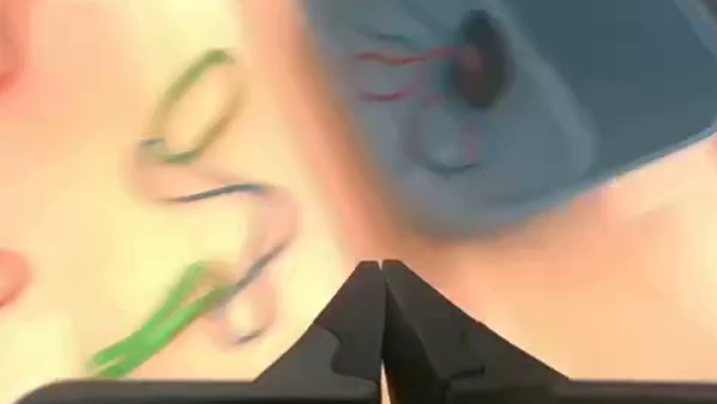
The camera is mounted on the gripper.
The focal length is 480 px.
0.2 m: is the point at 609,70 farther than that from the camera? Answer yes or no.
yes

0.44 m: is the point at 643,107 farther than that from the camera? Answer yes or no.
no

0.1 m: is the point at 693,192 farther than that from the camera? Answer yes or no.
yes

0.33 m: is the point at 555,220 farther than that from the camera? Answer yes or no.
no

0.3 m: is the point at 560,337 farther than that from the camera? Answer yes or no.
no

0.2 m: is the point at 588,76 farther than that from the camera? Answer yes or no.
yes

